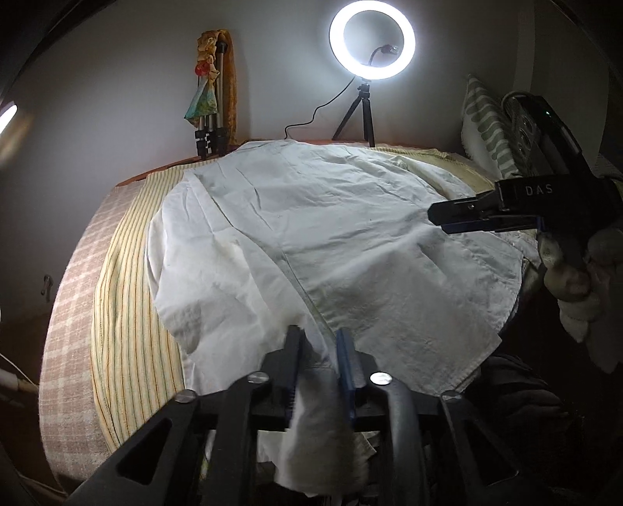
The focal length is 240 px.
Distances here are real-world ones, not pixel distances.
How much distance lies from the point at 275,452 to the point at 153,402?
0.10 m

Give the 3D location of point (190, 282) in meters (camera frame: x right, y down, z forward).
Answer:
(-0.110, 0.013, 0.192)

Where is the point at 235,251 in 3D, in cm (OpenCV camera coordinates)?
(-7.3, -1.6, 21.2)

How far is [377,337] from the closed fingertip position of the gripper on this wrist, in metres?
0.07

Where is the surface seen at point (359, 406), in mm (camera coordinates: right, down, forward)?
(14, 43, 65)

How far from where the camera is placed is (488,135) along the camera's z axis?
65.9 centimetres

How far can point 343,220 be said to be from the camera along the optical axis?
0.29 meters

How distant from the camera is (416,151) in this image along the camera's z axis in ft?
2.04

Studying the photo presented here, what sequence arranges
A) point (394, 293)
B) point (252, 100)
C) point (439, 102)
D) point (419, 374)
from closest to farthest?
1. point (419, 374)
2. point (394, 293)
3. point (252, 100)
4. point (439, 102)

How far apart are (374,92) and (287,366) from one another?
803 millimetres

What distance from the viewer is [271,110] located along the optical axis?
0.53 metres

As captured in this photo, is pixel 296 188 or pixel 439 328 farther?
pixel 296 188

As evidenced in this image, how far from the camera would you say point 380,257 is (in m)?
0.22

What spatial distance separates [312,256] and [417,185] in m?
0.29

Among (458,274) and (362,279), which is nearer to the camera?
(362,279)

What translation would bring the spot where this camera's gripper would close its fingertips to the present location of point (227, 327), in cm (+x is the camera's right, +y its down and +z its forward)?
(-5.7, 0.4, 1.6)

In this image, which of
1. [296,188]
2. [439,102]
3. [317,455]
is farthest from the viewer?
[439,102]

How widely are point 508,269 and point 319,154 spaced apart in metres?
0.42

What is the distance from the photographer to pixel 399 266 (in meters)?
0.21

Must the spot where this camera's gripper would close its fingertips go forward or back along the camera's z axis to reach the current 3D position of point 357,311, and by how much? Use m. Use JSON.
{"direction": "forward", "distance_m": 0.057}

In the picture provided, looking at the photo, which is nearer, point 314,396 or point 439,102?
point 314,396

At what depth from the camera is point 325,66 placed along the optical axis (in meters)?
0.47

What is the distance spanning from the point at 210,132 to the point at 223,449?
0.60m

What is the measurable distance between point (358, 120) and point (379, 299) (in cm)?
65.9

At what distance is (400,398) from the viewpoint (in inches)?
2.38

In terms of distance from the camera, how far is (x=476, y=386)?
0.478 feet

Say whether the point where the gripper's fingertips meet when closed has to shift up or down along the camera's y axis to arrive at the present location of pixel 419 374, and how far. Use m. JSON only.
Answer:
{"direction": "down", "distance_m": 0.043}
